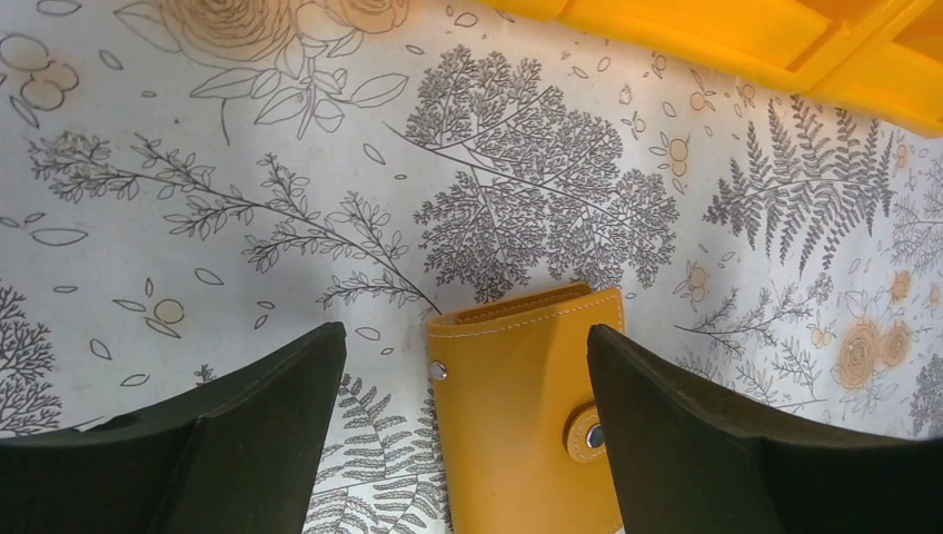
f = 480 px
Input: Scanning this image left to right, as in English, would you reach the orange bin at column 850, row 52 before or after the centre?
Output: after
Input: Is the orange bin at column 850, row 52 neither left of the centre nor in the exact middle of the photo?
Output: yes
